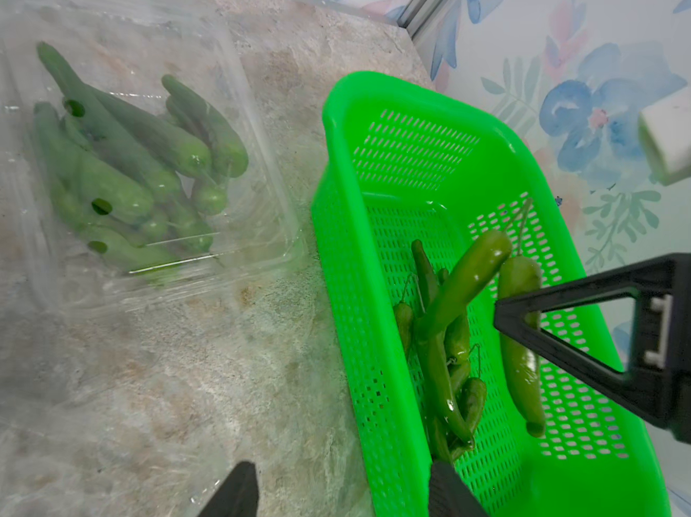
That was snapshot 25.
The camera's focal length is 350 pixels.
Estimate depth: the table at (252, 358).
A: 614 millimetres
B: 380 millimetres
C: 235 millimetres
C
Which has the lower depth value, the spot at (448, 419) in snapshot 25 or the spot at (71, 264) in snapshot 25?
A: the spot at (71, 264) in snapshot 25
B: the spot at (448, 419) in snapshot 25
A
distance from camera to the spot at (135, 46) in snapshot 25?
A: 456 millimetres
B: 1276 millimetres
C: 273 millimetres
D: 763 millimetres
C
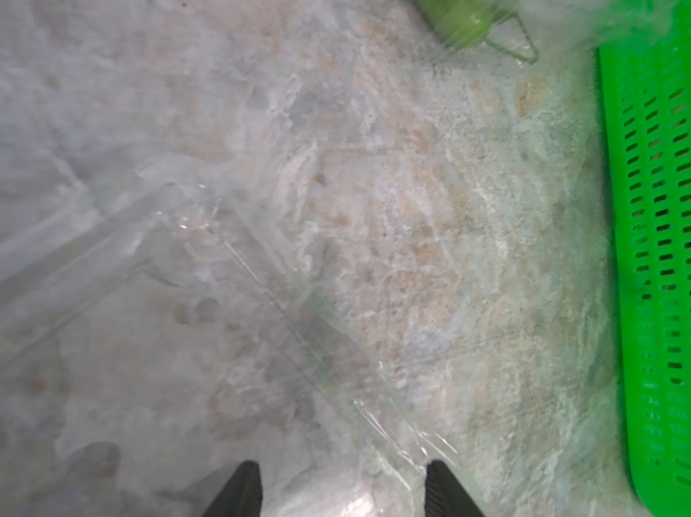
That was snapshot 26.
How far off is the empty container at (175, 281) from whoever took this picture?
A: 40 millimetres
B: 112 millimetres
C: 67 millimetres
B
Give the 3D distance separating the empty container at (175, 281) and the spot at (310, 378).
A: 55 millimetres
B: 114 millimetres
A
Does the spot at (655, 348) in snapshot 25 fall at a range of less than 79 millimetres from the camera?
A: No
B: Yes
A
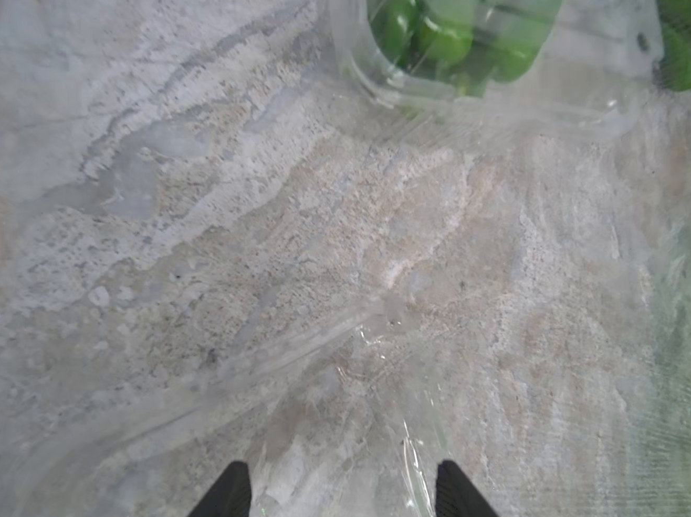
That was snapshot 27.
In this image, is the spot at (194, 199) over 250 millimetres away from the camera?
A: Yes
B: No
B
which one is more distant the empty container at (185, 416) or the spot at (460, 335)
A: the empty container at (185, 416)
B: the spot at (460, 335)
B
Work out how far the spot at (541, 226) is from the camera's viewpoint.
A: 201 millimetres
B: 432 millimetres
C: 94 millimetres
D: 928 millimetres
A
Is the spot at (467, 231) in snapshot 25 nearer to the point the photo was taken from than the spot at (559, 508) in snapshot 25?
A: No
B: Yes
A
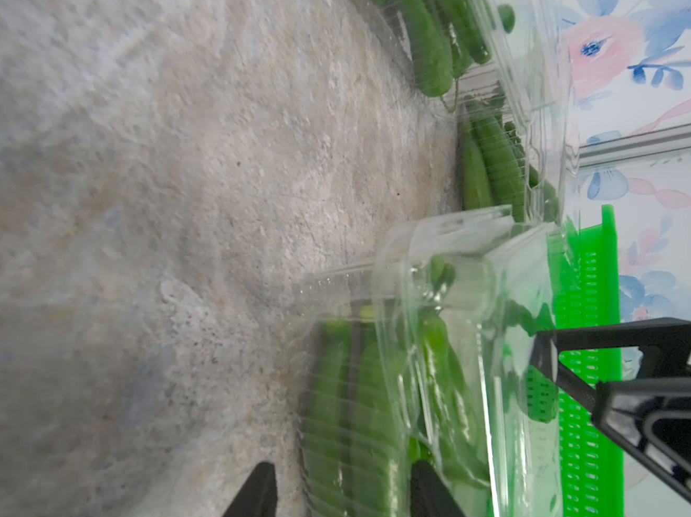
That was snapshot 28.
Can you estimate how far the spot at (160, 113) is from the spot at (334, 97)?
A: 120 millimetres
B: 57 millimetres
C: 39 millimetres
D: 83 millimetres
D
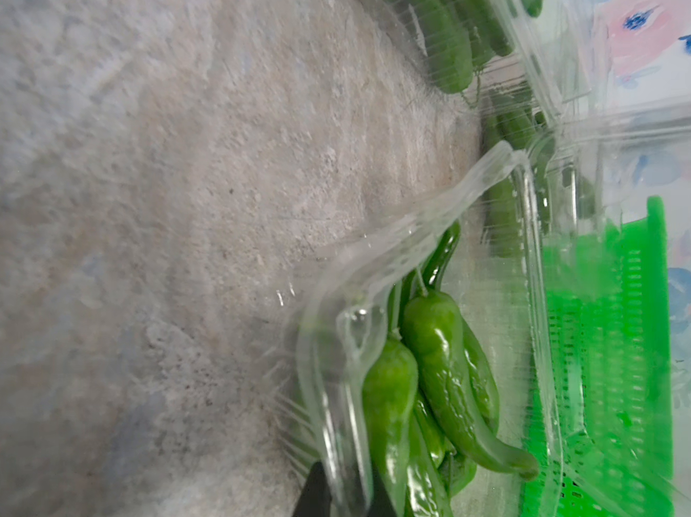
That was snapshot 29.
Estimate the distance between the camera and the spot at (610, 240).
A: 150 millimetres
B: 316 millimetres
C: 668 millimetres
B
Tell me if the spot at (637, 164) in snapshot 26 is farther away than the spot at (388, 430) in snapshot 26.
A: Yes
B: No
A
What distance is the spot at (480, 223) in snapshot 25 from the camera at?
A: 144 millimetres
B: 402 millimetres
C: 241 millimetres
B
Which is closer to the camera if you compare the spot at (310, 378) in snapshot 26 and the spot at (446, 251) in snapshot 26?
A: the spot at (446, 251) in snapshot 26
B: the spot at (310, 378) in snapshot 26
B
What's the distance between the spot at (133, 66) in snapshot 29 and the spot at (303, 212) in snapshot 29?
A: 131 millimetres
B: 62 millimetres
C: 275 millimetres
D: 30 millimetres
B
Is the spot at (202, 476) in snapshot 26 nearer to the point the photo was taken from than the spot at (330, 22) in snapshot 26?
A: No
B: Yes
B
